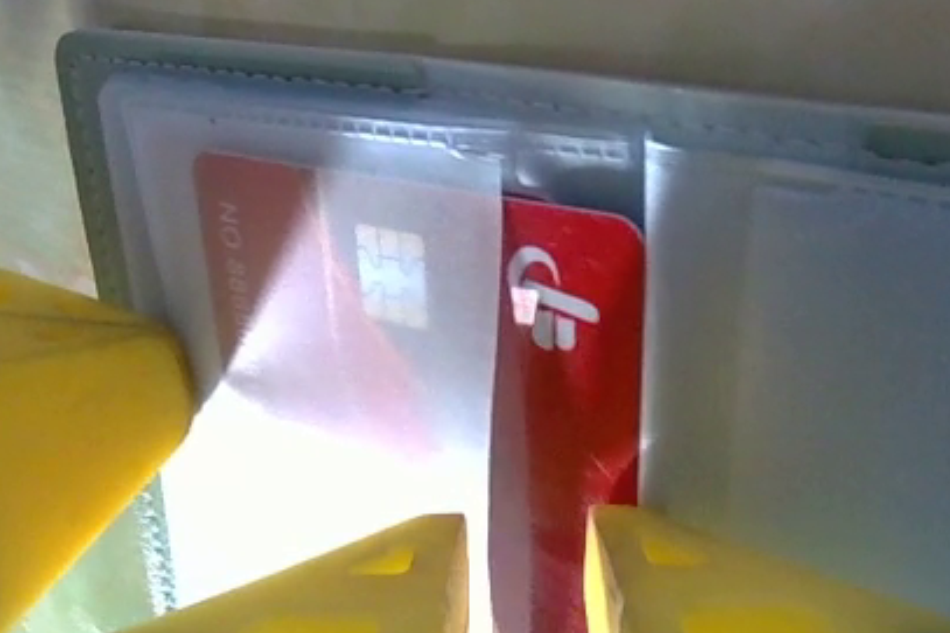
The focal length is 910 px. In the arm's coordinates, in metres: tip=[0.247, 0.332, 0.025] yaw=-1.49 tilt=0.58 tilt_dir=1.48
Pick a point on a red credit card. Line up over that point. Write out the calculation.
Red credit card: at (566, 416)
Where the gripper would land: (558, 522)
Gap right in the image ≈ 0.001 m
Gap up in the image ≈ 0.014 m
Image right, in the arm's axes = (cos(yaw), sin(yaw)) = (cos(-1.49), sin(-1.49)) = (0.081, -0.997)
Image up, in the arm's axes = (-sin(yaw), cos(yaw)) = (0.997, 0.081)
Move = gap right × image right + gap up × image up = 0.001 × (0.081, -0.997) + 0.014 × (0.997, 0.081) = (0.014, 0.000) m
Target = tip + move = (0.247, 0.332) + (0.014, 0.000) = (0.261, 0.332) m
Length of the move = √(0.014² + 0.000²) = 0.014 m
Lined up already (within 0.02 m)? 0.014 < 0.02, so yes
